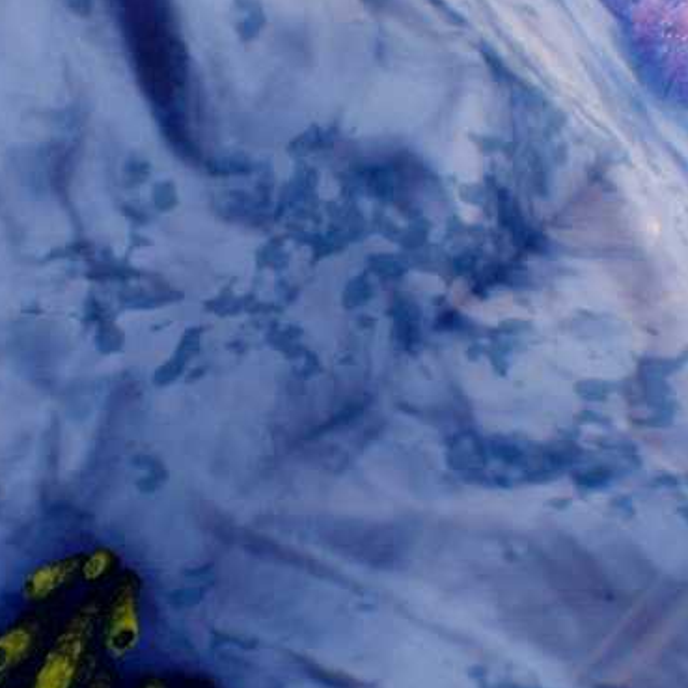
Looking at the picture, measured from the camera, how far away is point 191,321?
2643mm

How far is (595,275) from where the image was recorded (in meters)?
3.14

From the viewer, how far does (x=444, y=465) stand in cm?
276

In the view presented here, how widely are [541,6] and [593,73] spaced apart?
2.76ft

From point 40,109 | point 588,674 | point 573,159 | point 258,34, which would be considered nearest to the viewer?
point 40,109

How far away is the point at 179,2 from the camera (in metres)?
2.35

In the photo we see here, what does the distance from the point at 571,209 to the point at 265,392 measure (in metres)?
1.95

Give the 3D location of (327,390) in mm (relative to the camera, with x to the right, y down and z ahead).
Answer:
(-88, 204, 2797)

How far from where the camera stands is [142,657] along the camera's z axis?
2765 mm

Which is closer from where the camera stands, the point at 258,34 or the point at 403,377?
the point at 258,34

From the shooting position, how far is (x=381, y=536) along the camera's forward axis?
2.73 metres

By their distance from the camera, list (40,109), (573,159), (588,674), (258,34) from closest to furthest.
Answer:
1. (40,109)
2. (258,34)
3. (588,674)
4. (573,159)

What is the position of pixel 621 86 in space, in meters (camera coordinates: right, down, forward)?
(2.87, -2.70, 6.20)

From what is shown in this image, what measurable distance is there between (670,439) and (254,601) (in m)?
1.99

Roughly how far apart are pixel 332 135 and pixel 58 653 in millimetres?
2350

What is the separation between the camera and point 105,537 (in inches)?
107

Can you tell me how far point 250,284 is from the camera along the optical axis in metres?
2.67

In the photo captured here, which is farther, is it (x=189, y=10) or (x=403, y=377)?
(x=403, y=377)

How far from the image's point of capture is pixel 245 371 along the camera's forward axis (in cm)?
272

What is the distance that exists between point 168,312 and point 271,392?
1.93 feet

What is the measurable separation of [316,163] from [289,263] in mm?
472

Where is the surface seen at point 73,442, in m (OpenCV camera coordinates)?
(-1.24, 0.44, 2.69)

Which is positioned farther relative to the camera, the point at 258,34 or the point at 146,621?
the point at 146,621
